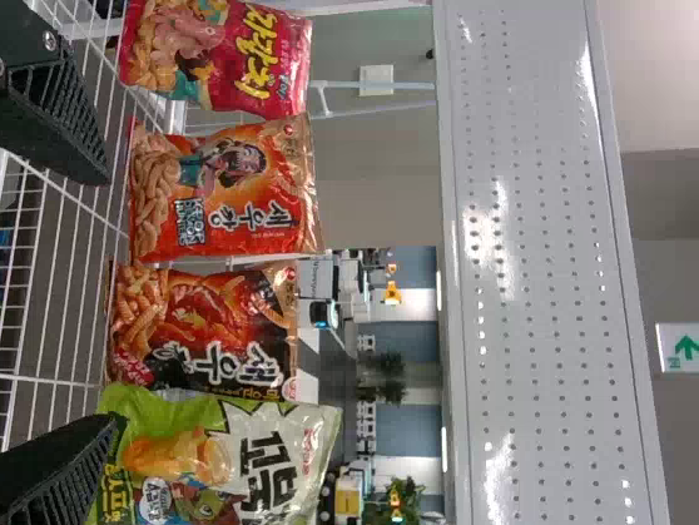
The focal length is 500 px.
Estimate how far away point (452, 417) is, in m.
0.502
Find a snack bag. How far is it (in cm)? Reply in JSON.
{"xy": [224, 55], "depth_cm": 55.6}
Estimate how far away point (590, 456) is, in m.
0.478
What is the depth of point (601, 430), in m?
0.482
